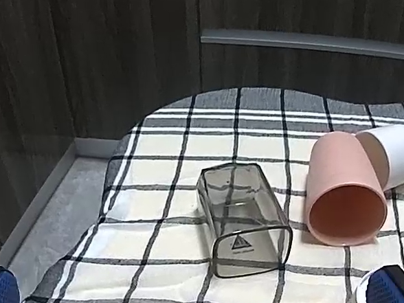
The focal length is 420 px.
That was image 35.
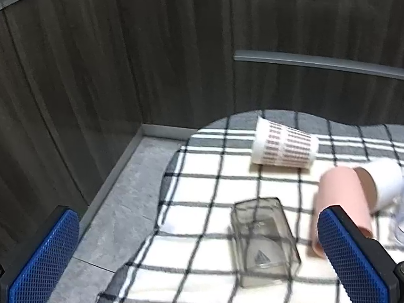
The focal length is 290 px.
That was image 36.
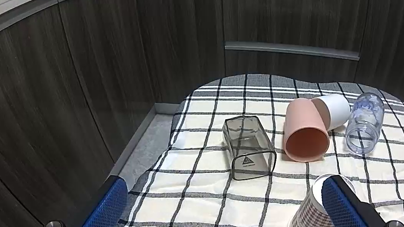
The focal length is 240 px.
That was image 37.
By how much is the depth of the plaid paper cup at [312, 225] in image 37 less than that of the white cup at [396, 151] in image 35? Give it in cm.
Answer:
17.0
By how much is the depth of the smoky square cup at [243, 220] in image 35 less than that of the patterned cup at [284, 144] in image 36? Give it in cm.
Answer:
6.3
